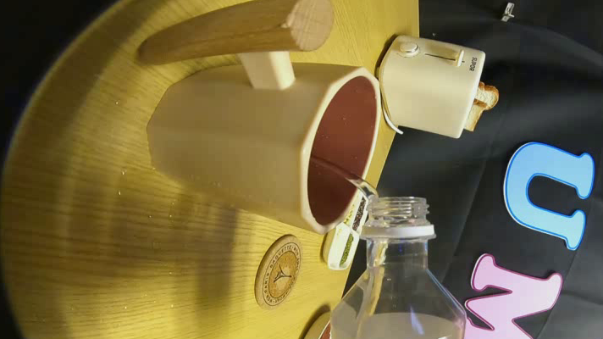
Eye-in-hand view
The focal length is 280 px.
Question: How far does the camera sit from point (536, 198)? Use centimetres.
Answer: 54.0 centimeters.

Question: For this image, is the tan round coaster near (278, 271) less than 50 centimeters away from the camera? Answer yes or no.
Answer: Yes.

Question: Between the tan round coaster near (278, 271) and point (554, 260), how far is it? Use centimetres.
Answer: 73.4 centimeters.

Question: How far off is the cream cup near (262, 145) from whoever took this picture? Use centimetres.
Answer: 9.9 centimeters.

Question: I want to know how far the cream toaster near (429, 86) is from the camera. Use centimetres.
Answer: 37.4 centimeters.

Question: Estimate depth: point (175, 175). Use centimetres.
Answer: 14.0 centimeters.

